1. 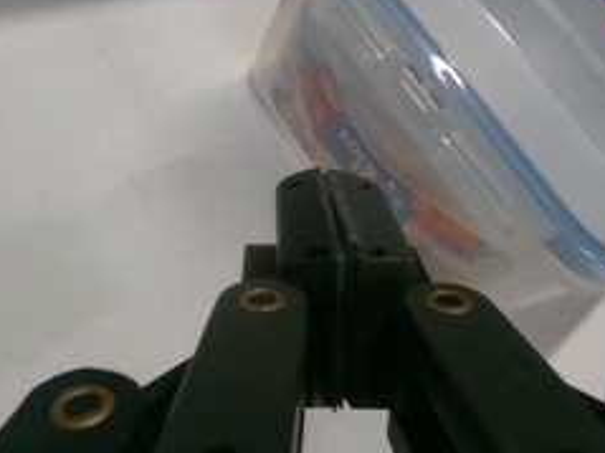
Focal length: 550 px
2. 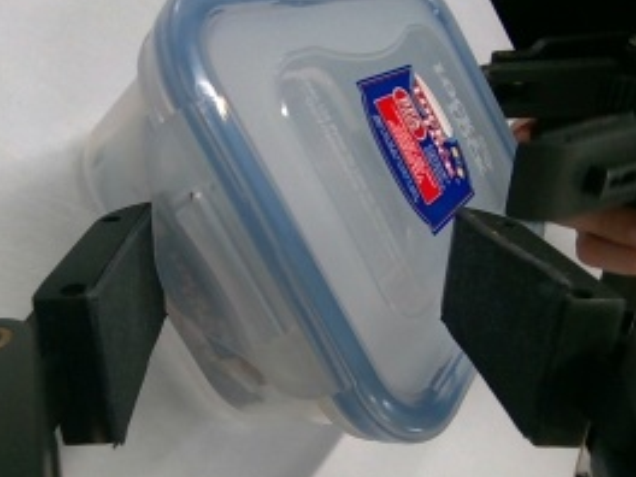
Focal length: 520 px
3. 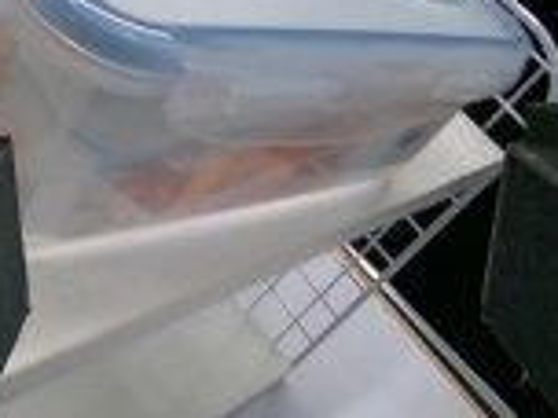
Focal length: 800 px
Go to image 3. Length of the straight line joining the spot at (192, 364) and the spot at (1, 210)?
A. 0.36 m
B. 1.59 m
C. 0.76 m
A
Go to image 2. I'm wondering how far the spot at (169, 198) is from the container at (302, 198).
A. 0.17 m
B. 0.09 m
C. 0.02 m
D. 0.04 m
C
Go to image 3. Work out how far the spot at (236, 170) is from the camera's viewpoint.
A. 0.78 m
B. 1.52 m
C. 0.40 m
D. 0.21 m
D
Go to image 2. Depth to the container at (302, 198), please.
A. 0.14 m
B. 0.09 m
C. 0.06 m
B
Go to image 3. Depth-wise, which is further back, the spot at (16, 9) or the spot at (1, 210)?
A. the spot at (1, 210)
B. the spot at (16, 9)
B
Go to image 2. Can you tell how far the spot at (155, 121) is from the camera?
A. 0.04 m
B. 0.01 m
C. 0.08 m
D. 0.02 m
C
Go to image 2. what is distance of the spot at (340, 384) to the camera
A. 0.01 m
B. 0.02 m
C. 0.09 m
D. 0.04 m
C
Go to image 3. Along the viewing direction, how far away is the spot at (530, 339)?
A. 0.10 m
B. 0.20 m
A
